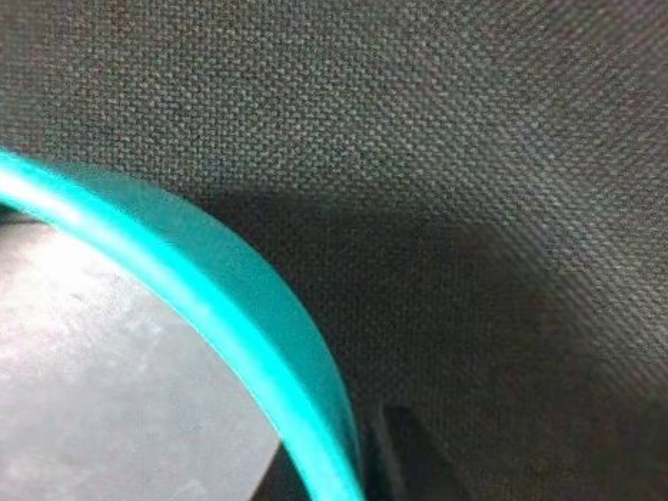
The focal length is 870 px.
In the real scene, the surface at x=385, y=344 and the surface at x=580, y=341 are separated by 4.5 centimeters, point to point.
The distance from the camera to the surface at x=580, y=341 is 20.2 centimeters.
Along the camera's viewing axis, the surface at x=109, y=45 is 18.9 centimeters out.
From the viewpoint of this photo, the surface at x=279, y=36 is 19.1 centimeters away.
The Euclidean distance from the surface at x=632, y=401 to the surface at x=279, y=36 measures 11.6 centimeters.
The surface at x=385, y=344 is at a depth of 20.0 centimeters.
